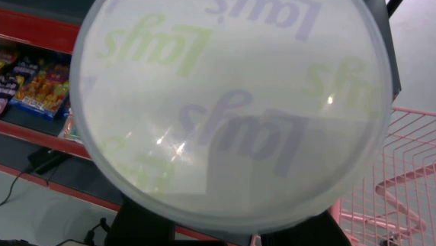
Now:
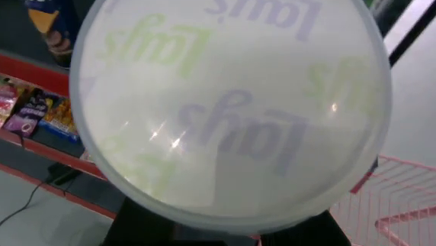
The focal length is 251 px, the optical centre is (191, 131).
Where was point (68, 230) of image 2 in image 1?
[55, 221]
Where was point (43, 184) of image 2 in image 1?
[22, 174]
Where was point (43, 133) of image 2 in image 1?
[14, 112]
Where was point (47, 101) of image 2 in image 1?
[18, 78]
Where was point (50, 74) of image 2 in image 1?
[0, 12]
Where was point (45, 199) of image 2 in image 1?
[27, 190]
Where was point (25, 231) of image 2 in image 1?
[8, 226]
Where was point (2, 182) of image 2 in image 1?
out of view
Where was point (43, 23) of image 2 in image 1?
out of view
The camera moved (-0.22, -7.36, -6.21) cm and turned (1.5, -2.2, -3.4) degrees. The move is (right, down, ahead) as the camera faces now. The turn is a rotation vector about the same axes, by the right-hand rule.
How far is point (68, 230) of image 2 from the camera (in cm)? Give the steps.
In image 1: (55, 221)
Lens distortion: small
Without the rotation = (55, 221) rotated by (-1.5, 2.2, 3.4) degrees = (61, 219)
Disparity in y = 219 − 230 = -11 px
Pixels from centre = 219 − 131 = 88 px
Depth = (focal length × move down − pixels from centre × move ahead) ÷ disparity = (251 × (-7.36) − 88 × (-6.21)) ÷ (-11) = (-1847.36 − (-546.48)) ÷ (-11) = -1300.88 ÷ (-11) = 118.3 cm
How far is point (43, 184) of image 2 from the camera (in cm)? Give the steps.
In image 1: (22, 174)
Lens distortion: small
Without the rotation = (22, 174) rotated by (-1.5, 2.2, 3.4) degrees = (33, 170)
Disparity in y = 170 − 184 = -14 px
Pixels from centre = 170 − 131 = 39 px
Depth = (focal length × move down − pixels from centre × move ahead) ÷ disparity = (251 × (-7.36) − 39 × (-6.21)) ÷ (-14) = (-1847.36 − (-242.19)) ÷ (-14) = -1605.17 ÷ (-14) = 114.7 cm
